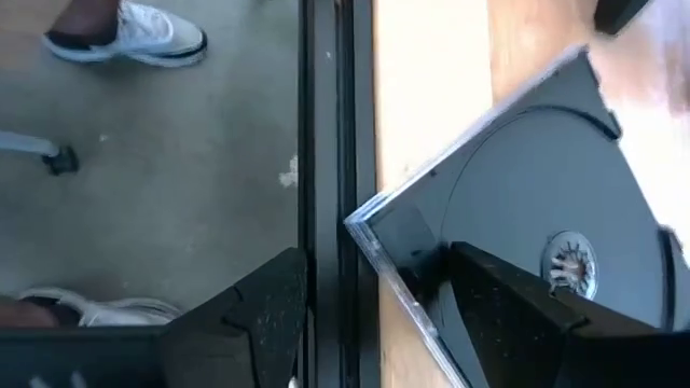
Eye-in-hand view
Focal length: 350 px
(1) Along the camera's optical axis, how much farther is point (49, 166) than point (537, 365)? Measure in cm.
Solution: 60.2 centimeters
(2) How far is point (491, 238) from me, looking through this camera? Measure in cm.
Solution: 12.2 centimeters
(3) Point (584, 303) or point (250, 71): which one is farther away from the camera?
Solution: point (250, 71)
